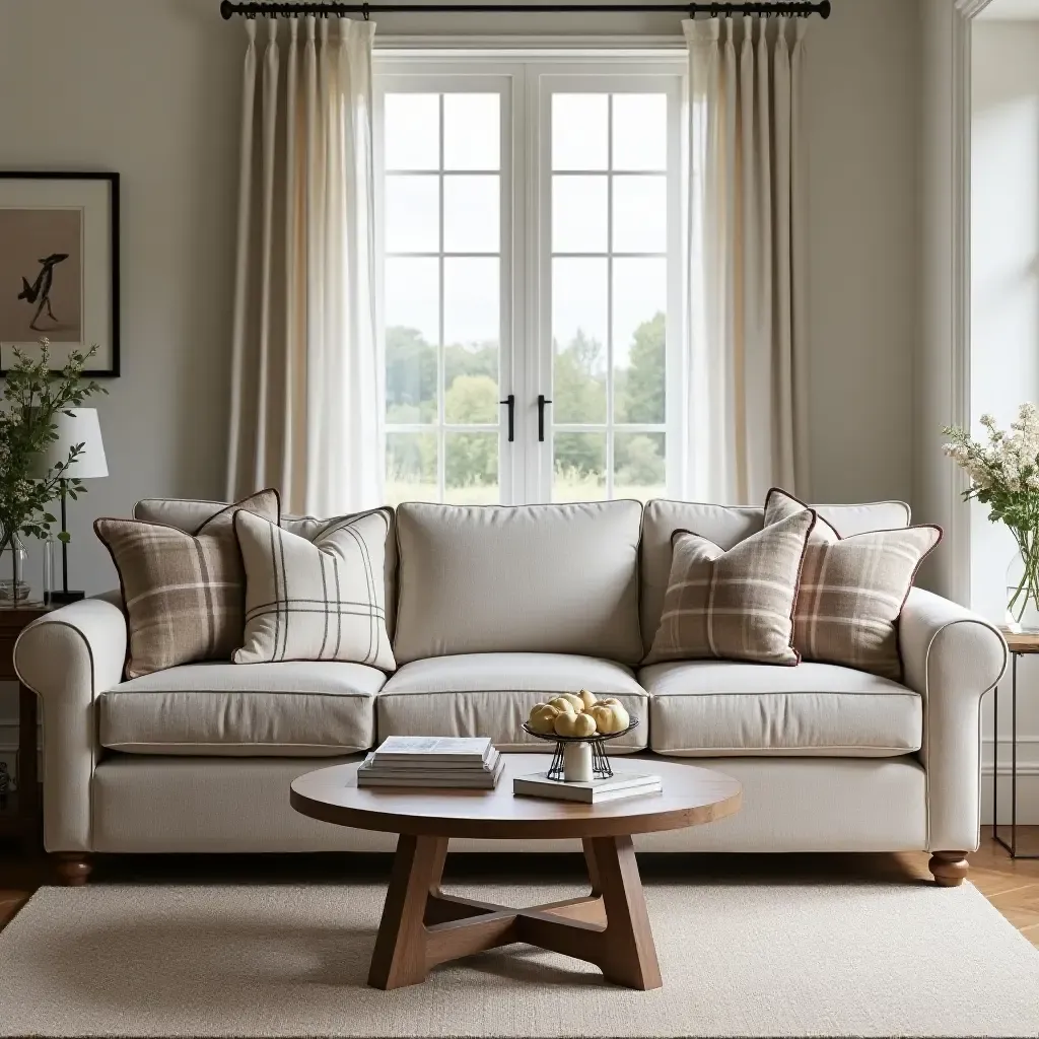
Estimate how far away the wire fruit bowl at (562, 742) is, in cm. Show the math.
Opposite edges: (522, 725), (639, 725)
True size ≈ 23.7 cm
Size in the image = 639 − 522 = 117 px
Focal length ≈ 1270 px
Distance from the camera = focal length × true size ÷ size in the image = 1270 × 23.7 ÷ 117 = 257.3 cm
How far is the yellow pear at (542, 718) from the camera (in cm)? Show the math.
Opposite edges: (529, 712), (559, 712)
True size ≈ 6.0 cm
Size in the image = 559 − 529 = 30 px
Distance from the camera = focal length × true size ÷ size in the image = 1270 × 6.0 ÷ 30 = 254.0 cm
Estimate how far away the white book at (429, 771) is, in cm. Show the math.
Opposite edges: (357, 770), (500, 765)
True size ≈ 28.8 cm
Size in the image = √((500 − 357)² + (770 − 765)²) = 143 px
Distance from the camera = focal length × true size ÷ size in the image = 1270 × 28.8 ÷ 143 = 255.8 cm
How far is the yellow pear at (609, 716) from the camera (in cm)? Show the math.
Opposite edges: (589, 713), (628, 713)
True size ≈ 7.8 cm
Size in the image = 628 − 589 = 39 px
Distance from the camera = focal length × true size ÷ size in the image = 1270 × 7.8 ÷ 39 = 254.0 cm
